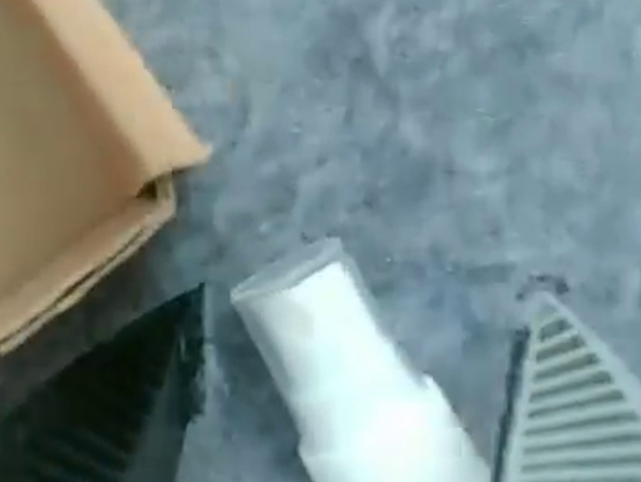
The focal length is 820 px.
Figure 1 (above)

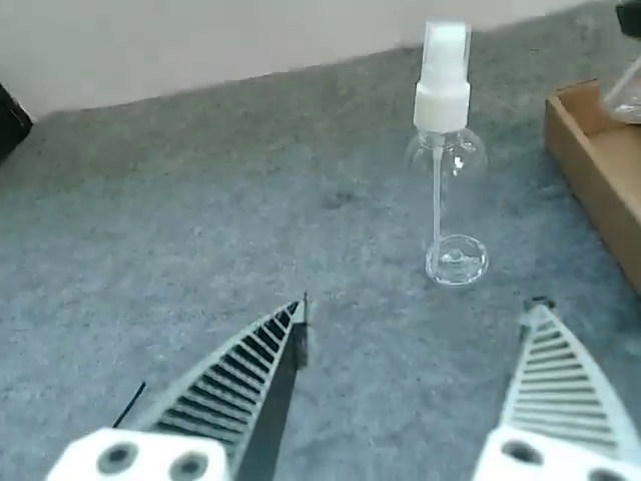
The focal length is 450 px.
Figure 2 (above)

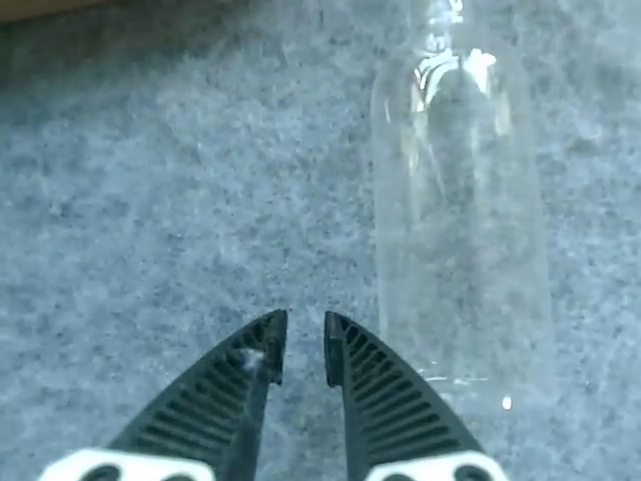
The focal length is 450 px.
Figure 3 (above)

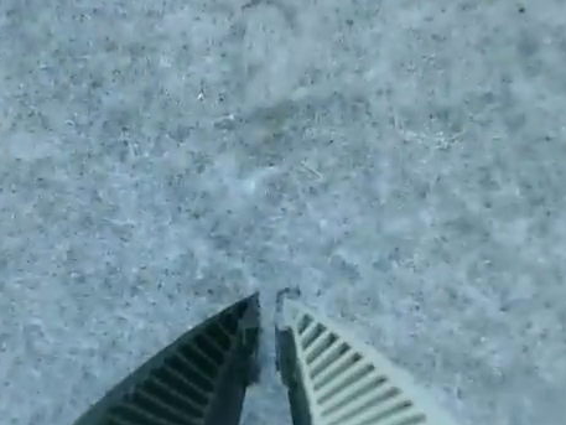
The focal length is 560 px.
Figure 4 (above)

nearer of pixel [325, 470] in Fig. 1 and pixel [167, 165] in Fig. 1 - Pixel [167, 165] in Fig. 1
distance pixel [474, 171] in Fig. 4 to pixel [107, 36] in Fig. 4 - 0.11 m
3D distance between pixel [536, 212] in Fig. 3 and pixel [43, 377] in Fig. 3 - 0.16 m
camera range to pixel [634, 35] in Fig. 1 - 0.13 m
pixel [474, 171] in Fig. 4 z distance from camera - 0.13 m
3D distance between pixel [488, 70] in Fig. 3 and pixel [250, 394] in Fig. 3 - 0.12 m
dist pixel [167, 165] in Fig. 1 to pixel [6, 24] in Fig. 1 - 0.05 m
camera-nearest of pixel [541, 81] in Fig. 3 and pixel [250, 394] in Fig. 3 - Pixel [250, 394] in Fig. 3
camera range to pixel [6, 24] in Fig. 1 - 0.12 m
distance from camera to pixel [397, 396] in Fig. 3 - 0.09 m
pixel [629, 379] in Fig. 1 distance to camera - 0.11 m
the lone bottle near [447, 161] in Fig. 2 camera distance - 0.20 m
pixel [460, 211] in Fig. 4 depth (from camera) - 0.13 m
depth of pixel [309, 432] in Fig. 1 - 0.12 m
